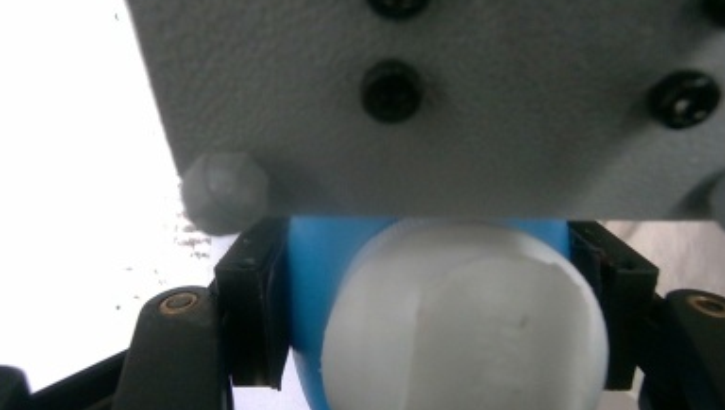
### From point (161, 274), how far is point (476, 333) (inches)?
About 13.1 in.

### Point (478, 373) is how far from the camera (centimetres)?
About 5.3 cm.

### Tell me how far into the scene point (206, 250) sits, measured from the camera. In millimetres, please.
About 333 mm.

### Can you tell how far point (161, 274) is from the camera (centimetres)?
About 33.3 cm.

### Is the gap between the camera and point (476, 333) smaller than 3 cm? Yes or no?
No.

